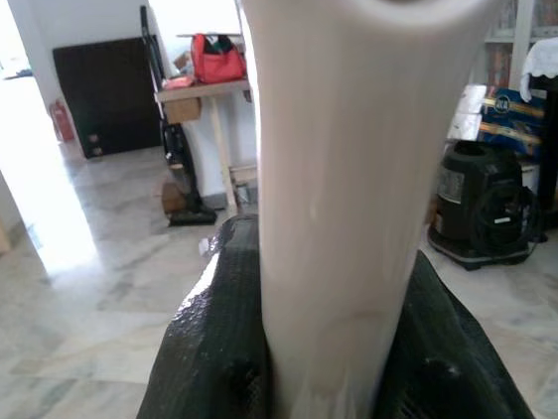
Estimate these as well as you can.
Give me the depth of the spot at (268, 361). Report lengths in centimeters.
6.2 centimeters
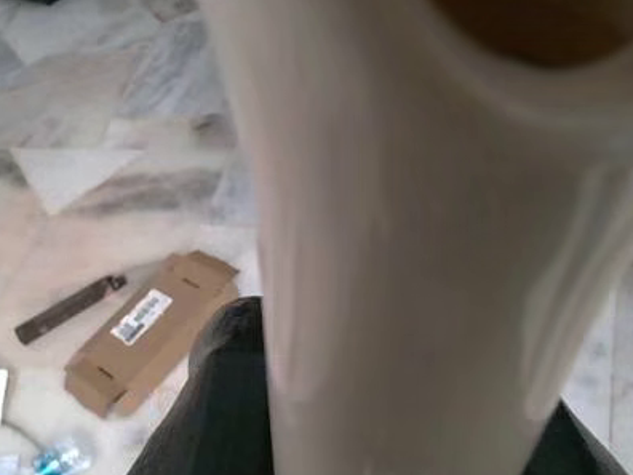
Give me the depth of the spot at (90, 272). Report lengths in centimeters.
106.9 centimeters
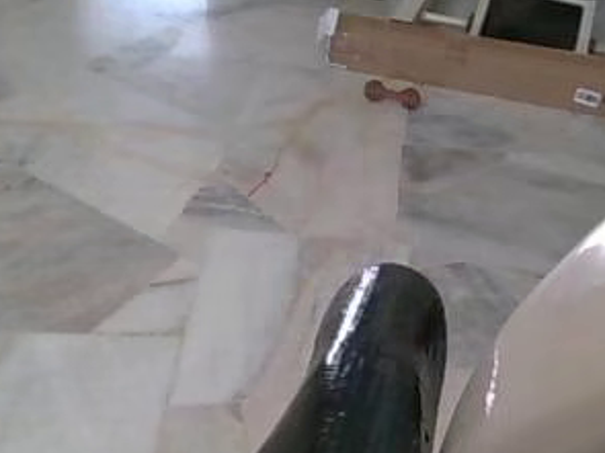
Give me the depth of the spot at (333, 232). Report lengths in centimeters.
127.0 centimeters
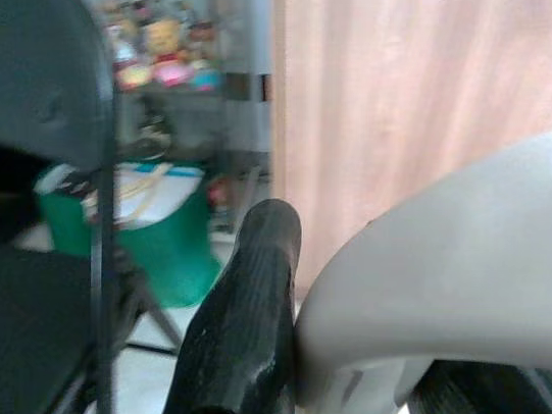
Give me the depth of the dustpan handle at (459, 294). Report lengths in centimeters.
6.4 centimeters
